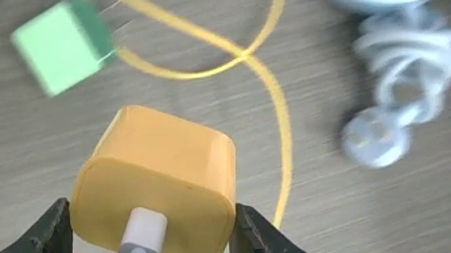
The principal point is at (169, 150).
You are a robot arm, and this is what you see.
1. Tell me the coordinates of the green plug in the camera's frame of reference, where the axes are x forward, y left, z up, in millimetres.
[280, 55, 55]
